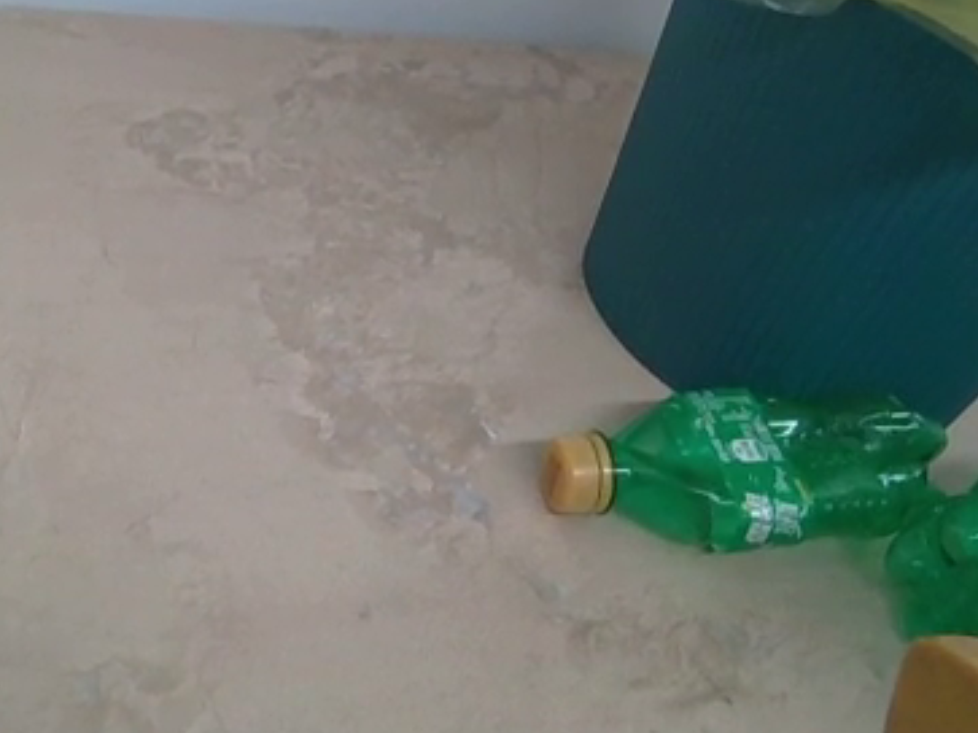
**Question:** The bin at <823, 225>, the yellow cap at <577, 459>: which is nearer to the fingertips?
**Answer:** the yellow cap

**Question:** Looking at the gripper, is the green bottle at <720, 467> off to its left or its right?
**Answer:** right

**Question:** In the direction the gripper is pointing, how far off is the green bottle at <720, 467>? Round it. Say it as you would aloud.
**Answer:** twenty-six centimetres

